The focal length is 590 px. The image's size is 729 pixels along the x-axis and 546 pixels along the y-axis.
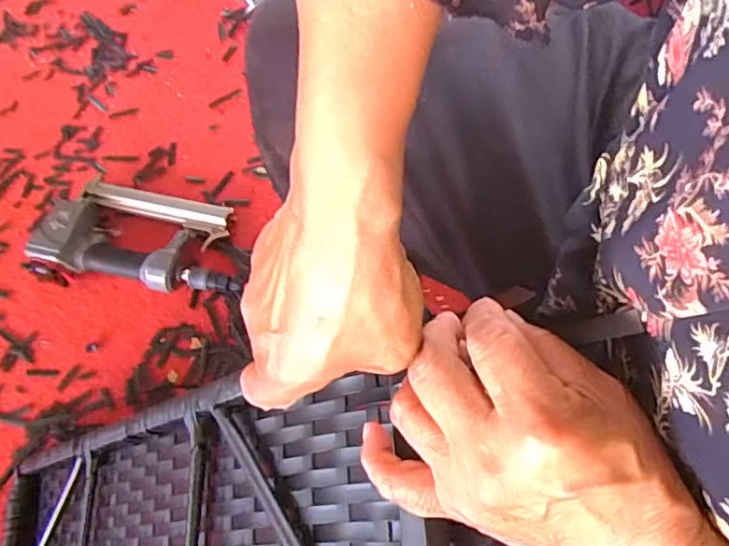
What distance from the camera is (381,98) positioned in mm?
175

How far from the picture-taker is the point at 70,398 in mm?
747

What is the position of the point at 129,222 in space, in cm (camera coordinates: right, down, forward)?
(-33.7, -7.2, 84.0)

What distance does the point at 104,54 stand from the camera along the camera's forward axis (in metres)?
1.00

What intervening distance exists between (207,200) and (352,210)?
0.71 metres

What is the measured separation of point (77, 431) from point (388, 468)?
0.61 meters

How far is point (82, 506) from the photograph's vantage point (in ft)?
1.80

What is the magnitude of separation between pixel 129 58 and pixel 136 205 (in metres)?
0.32

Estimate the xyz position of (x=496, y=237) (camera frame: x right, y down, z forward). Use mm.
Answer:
(77, -21, 341)

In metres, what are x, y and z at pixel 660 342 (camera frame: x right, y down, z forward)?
(0.103, 0.024, 0.205)

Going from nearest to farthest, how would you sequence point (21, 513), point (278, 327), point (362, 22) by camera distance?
point (362, 22), point (278, 327), point (21, 513)

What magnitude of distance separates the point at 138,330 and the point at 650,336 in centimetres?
69.8

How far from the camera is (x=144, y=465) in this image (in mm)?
484

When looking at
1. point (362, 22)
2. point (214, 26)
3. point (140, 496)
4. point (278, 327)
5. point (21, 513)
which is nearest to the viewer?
point (362, 22)

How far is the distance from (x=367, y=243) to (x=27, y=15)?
3.754ft

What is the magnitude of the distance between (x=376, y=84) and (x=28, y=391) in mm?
755

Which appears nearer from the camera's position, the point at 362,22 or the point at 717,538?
the point at 362,22

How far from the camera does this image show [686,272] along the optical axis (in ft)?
0.60

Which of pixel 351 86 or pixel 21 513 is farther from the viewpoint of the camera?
pixel 21 513

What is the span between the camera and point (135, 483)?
491 millimetres

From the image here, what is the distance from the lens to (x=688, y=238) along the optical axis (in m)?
0.18

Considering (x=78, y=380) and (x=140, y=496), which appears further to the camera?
(x=78, y=380)

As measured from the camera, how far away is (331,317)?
208 millimetres
